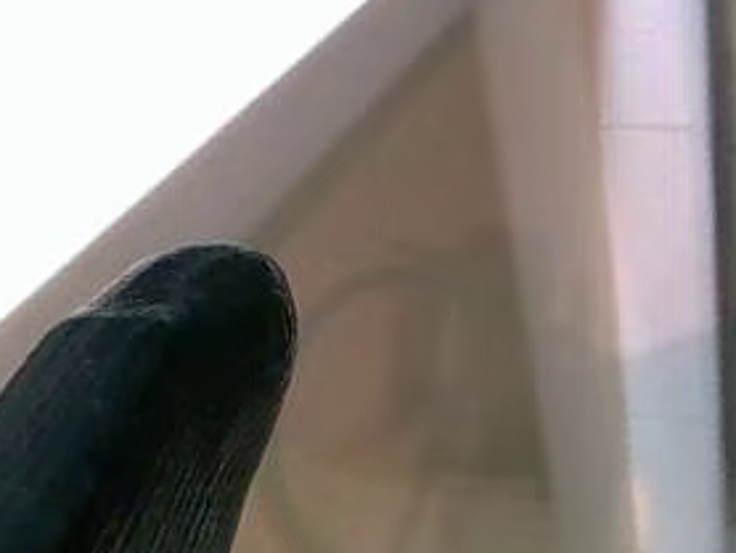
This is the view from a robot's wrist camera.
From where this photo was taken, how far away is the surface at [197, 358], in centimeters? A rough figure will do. 8
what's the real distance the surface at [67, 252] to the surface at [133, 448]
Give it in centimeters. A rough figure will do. 21
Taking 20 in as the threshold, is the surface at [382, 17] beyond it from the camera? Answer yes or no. No.
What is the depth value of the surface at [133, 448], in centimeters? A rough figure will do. 7
